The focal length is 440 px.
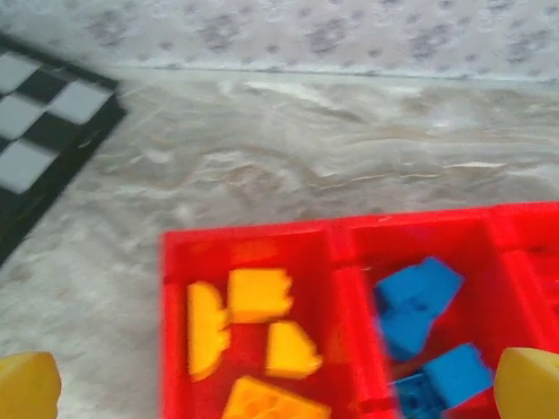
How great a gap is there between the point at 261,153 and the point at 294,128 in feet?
0.156

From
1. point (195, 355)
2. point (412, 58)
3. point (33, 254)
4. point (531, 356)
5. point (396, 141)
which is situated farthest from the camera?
point (412, 58)

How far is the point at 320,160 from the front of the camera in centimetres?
43.7

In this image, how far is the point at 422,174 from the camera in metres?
0.441

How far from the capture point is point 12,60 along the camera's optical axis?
0.412 metres

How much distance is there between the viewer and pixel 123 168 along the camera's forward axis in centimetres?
41.1

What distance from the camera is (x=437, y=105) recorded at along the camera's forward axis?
0.492m

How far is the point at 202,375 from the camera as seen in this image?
0.311 metres

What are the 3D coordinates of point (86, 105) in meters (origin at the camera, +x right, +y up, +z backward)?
(-0.174, 0.094, -0.394)

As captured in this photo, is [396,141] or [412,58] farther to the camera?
[412,58]

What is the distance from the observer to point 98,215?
15.13 inches

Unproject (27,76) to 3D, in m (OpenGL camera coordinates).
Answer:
(-0.235, 0.124, -0.404)

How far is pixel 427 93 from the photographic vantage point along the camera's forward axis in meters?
0.500

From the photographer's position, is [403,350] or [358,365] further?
[403,350]

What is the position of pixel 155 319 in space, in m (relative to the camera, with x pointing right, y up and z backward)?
(-0.097, -0.086, -0.344)

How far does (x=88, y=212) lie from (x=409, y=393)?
0.297 meters

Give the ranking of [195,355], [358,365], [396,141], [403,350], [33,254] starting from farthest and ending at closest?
[396,141] → [33,254] → [403,350] → [195,355] → [358,365]

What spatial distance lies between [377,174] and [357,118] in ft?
0.240

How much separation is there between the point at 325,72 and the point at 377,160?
0.426ft

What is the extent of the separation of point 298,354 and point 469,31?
391 mm

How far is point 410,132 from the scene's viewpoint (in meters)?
0.468

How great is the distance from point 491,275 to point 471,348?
0.181 feet

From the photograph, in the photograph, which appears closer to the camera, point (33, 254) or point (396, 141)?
point (33, 254)
